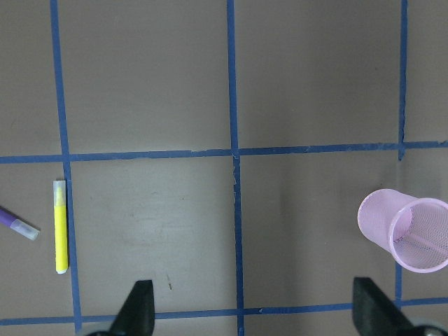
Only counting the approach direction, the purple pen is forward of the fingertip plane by 0.29 m.
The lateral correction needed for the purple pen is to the left.
